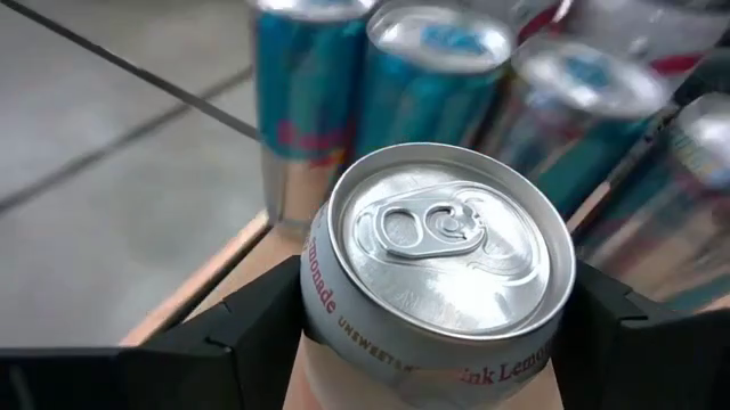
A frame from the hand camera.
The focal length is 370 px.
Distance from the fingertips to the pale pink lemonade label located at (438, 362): 4.2 cm.
